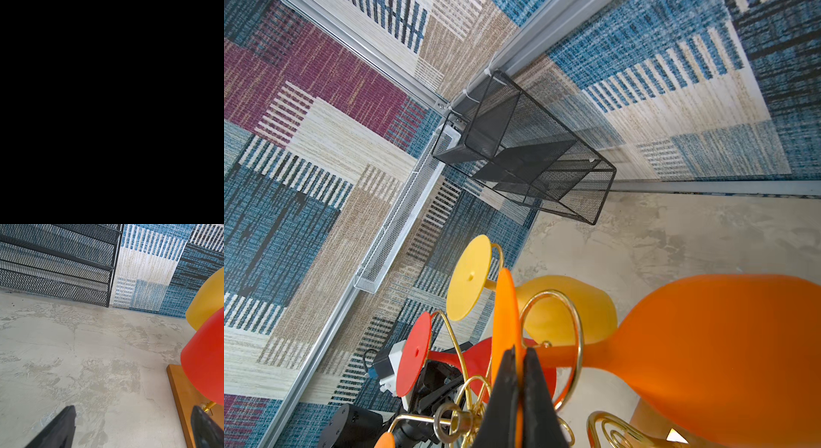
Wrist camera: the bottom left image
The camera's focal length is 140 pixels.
Along the camera's viewing axis, pixel <76, 392> is 31.2 centimetres out.
Measured from the camera, the closer of pixel <187, 243> and pixel <111, 400> is pixel <111, 400>.
In terms of distance to the camera, between pixel <63, 332> and pixel <187, 292> the larger belongs to pixel <187, 292>.
The depth of pixel <67, 315> is 46.9 centimetres.
The vector from pixel <111, 400> to pixel <63, 332> has a length of 21.6 centimetres.
As the crow flies, pixel <76, 392> to pixel <67, 315> is 23.8 centimetres.
The estimated distance from pixel <152, 242> to pixel <187, 243> is 11.6 centimetres.
